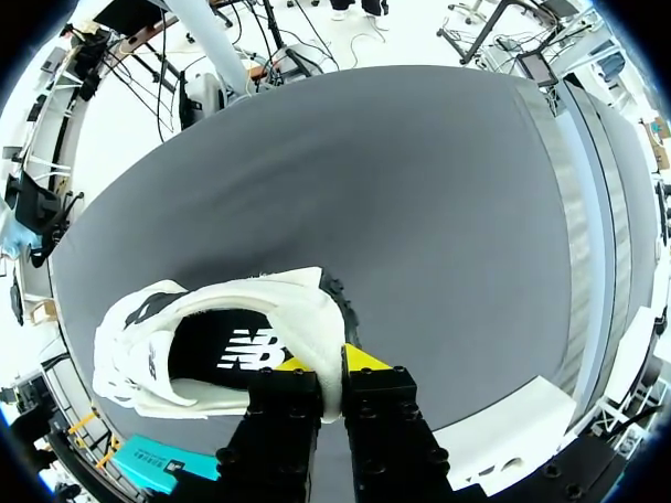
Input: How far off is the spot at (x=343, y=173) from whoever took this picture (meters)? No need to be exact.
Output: Approx. 0.31 meters.
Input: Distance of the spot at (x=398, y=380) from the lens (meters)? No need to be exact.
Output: Approx. 0.08 meters.
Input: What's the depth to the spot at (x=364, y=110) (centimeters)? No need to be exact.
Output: Approx. 31 centimeters.
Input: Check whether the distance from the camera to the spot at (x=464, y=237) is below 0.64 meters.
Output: Yes.
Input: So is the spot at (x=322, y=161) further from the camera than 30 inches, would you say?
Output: No.
